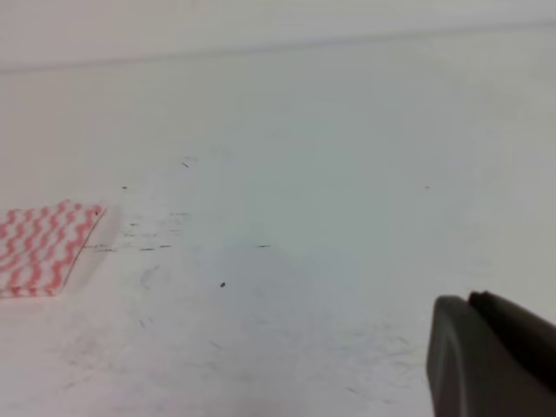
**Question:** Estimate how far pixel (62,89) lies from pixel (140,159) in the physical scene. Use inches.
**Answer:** Somewhere around 9.8 inches.

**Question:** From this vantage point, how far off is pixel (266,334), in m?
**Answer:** Looks like 0.303 metres.

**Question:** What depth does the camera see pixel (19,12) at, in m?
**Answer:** Pixel (19,12) sits about 0.743 metres away.

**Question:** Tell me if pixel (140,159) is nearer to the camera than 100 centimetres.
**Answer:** yes

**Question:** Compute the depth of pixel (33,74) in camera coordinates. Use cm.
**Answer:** Looks like 72.7 centimetres.

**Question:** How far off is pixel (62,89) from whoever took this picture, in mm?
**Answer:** Its depth is about 669 millimetres.

